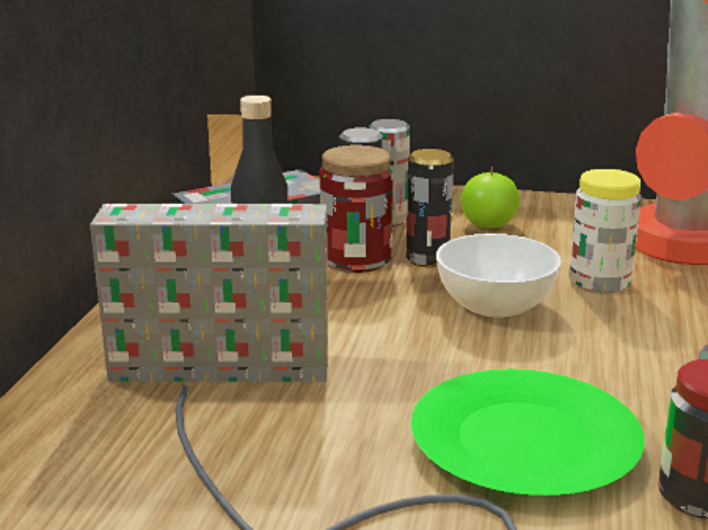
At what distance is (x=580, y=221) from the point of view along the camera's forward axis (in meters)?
1.140

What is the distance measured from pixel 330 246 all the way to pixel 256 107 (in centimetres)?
23.4

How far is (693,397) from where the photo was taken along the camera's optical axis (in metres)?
0.750

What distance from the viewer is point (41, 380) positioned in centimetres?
98.0

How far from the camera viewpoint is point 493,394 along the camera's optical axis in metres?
0.938

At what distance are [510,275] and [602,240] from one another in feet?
0.356

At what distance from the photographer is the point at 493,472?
822mm

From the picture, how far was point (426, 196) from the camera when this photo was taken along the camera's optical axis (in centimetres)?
118.8

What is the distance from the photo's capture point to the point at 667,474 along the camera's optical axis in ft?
2.584

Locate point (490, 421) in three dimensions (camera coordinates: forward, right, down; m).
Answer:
(0.904, 0.121, 0.139)

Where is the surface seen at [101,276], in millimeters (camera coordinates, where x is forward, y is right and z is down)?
(932, -229, 11)

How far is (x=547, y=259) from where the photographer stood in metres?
1.132

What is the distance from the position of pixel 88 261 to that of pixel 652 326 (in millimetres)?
642

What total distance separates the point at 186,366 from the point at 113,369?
0.225ft

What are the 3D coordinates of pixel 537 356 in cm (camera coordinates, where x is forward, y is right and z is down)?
(102.2, 18.4, 9.2)

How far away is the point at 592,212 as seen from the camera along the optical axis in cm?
112.2
